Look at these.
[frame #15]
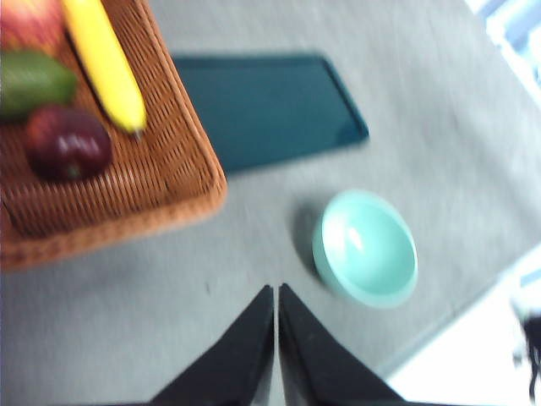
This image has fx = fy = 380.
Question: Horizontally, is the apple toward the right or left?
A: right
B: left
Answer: B: left

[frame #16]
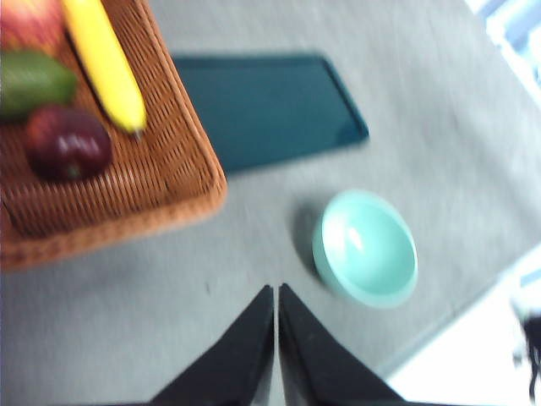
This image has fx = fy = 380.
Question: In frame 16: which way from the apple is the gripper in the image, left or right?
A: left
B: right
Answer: B: right

